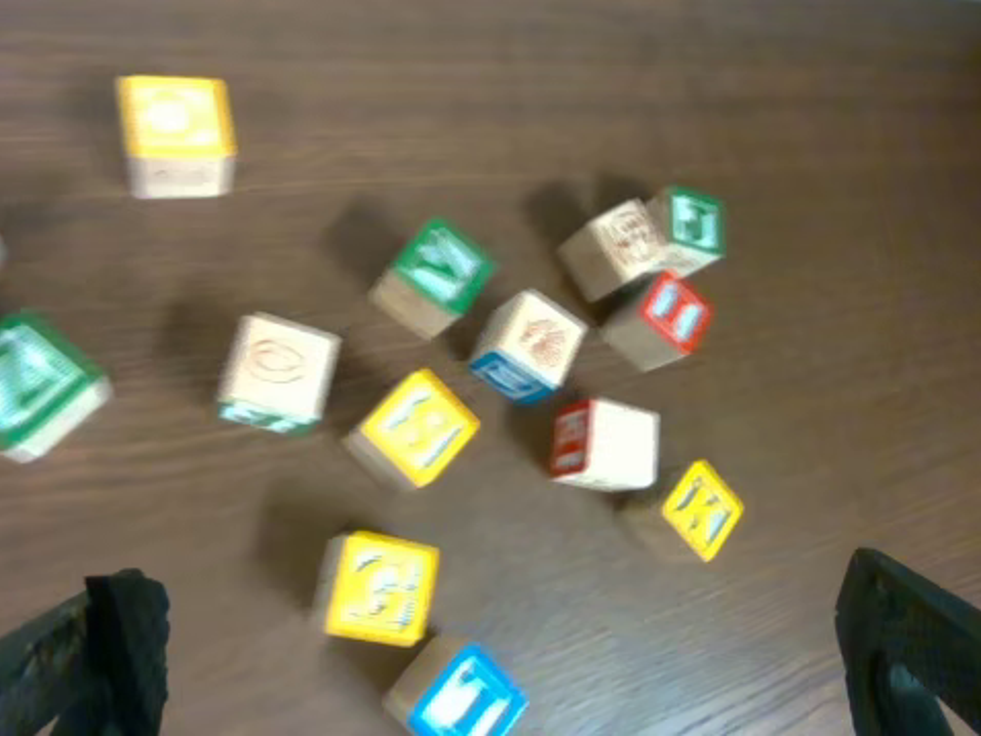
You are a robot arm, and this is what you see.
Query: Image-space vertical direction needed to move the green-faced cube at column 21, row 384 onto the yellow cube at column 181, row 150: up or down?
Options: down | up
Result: up
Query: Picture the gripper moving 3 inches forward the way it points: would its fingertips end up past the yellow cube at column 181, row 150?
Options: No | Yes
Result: No
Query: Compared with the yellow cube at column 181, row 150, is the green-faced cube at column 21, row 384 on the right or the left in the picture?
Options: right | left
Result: left
